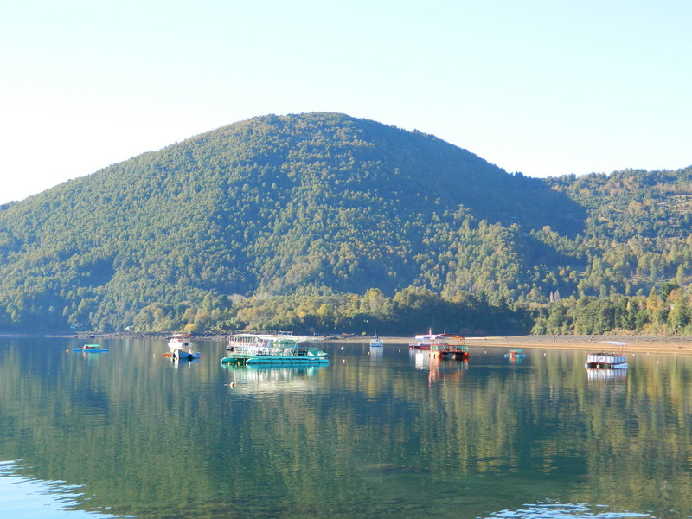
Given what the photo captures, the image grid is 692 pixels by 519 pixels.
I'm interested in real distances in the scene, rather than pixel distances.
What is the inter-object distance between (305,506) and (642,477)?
2034cm

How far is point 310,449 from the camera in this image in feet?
191

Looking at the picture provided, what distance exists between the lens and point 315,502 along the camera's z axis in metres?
44.6

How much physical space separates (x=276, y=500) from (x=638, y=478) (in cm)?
2124

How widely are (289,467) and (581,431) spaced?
25927mm

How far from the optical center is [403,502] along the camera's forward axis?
44.4 metres

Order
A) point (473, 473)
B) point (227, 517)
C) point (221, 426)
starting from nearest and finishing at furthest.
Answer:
point (227, 517) → point (473, 473) → point (221, 426)

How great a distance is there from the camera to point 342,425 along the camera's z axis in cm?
6888

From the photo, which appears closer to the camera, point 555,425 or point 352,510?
point 352,510

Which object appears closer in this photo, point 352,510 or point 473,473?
point 352,510

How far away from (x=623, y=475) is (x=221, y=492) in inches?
927

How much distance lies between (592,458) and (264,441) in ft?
73.9

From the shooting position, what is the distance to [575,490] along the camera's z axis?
156ft

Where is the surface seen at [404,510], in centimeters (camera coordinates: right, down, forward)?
(292, 1259, 4294)

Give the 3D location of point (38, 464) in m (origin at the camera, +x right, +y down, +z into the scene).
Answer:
(-19.50, 13.02, 54.34)

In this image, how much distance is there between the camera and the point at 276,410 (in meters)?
78.3

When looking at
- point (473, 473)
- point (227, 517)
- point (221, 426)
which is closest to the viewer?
point (227, 517)

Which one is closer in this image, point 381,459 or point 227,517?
point 227,517

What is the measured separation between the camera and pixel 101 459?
2191 inches

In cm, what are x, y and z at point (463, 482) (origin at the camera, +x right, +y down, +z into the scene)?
(668, 1270, 4888)

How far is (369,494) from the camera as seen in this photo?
46344mm

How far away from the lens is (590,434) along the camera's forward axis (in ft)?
212

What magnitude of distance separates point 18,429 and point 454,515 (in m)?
40.3
